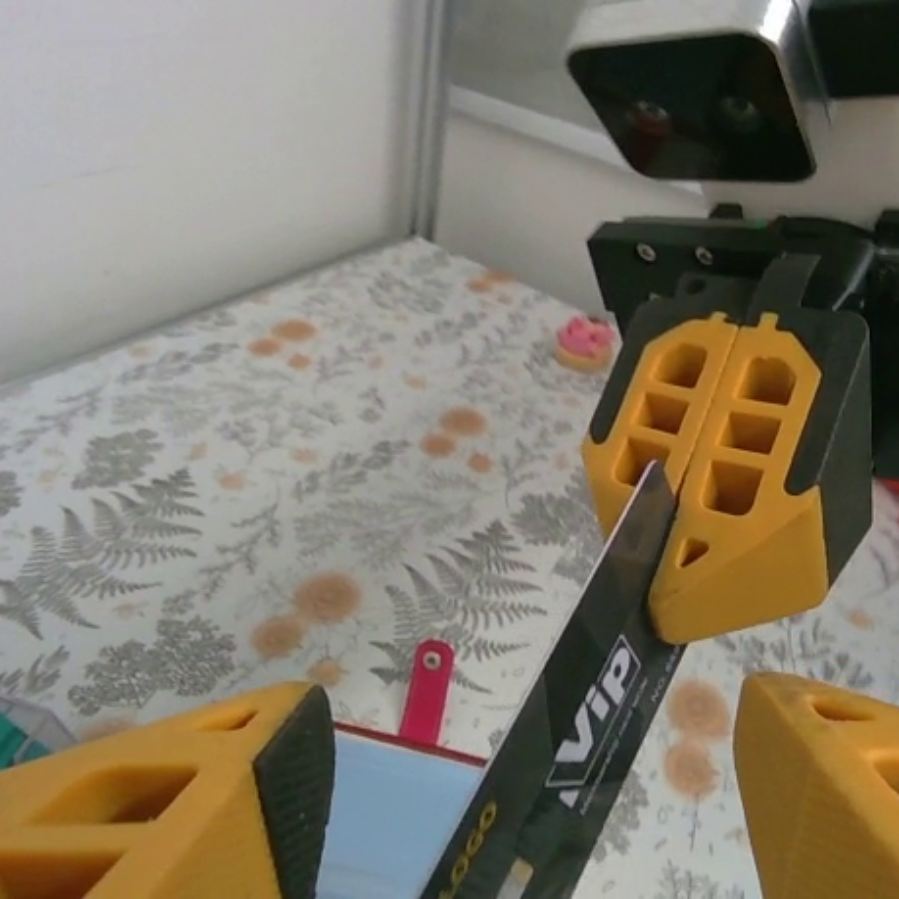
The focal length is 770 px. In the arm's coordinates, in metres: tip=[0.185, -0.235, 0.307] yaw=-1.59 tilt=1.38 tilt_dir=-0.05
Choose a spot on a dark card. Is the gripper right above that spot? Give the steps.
Dark card: at (586, 733)
Where the gripper would land: (501, 847)
Gap right in the image ≈ 0.016 m
Gap up in the image ≈ 0.024 m
Image right, in the arm's axes = (cos(yaw), sin(yaw)) = (cos(-1.59), sin(-1.59)) = (-0.019, -1.000)
Image up, in the arm's axes = (-sin(yaw), cos(yaw)) = (1.000, -0.019)
Move = gap right × image right + gap up × image up = 0.016 × (-0.019, -1.000) + 0.024 × (1.000, -0.019) = (0.024, -0.016) m
Target = tip + move = (0.185, -0.235) + (0.024, -0.016) = (0.209, -0.251) m
Distance to move = √(0.024² + (-0.016)²) = 0.029 m
Lined up (within 0.02 m)? 0.029 ≥ 0.02, so no
